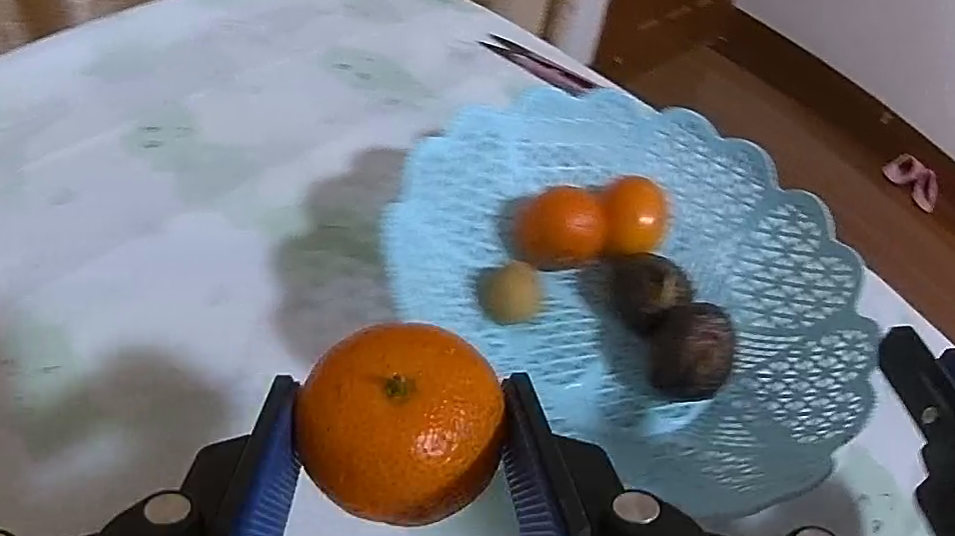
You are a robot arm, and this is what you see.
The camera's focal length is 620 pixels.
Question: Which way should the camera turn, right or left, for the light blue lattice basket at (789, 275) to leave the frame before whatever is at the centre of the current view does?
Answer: Left

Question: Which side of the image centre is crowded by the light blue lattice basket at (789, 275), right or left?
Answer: Right

